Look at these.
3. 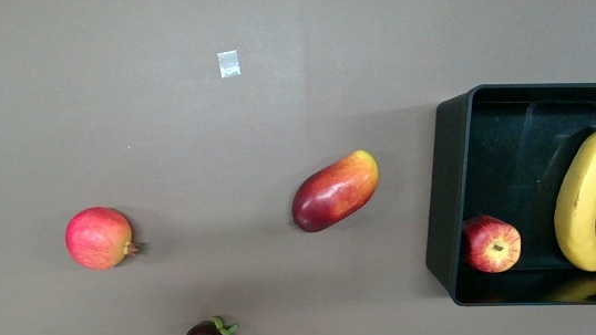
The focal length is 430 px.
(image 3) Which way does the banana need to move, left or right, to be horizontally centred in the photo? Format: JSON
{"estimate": "left"}
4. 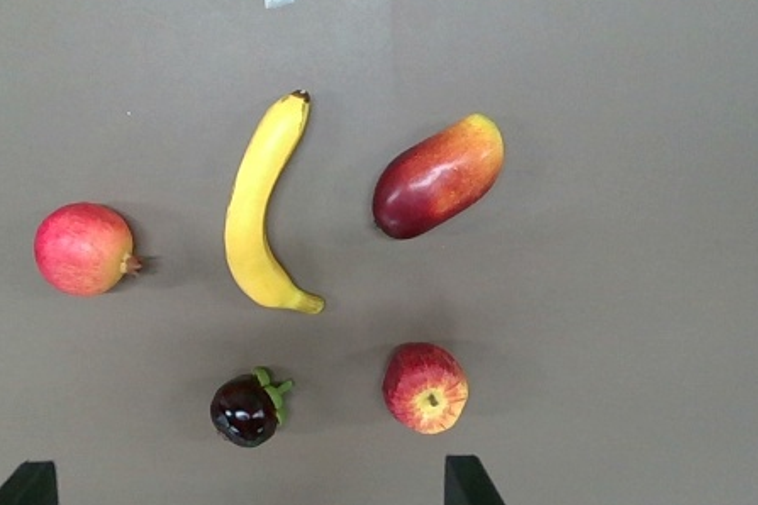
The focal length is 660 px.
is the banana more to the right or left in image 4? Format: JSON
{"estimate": "left"}
